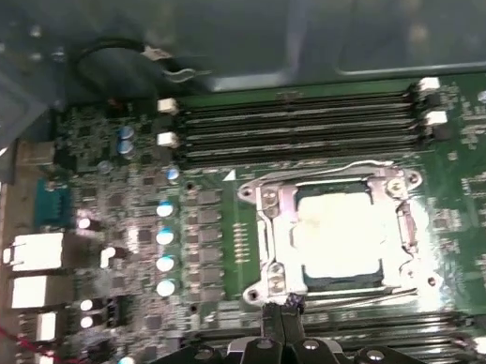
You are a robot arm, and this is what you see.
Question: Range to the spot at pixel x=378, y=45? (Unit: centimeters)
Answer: approximately 19.1 cm

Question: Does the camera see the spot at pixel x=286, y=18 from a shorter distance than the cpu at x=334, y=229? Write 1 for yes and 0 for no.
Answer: 1

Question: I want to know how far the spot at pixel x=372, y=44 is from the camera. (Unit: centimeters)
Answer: approximately 19.0 cm

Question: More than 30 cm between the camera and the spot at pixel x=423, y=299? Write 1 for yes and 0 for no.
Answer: 0

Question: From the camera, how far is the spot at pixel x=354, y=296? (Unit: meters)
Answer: approximately 0.193 m

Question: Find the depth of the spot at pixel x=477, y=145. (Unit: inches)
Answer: approximately 8.2 in

